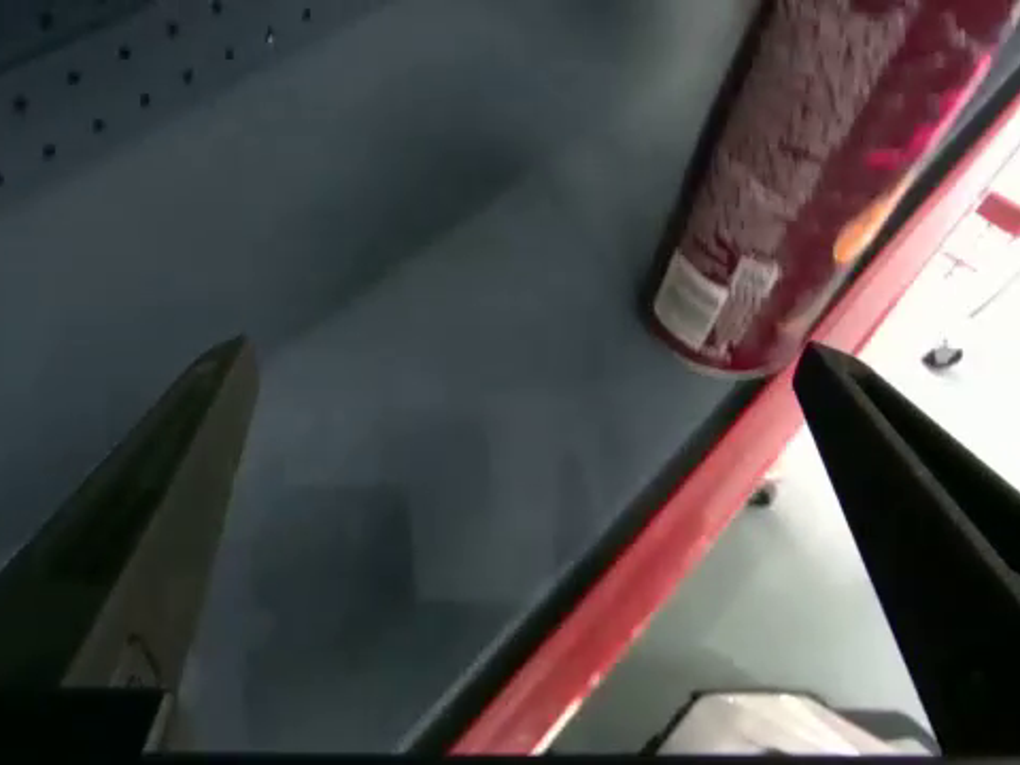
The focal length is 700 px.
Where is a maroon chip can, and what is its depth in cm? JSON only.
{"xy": [870, 66], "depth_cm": 16.9}
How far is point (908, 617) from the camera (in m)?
0.09
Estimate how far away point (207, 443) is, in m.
0.10
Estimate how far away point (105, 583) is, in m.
0.08
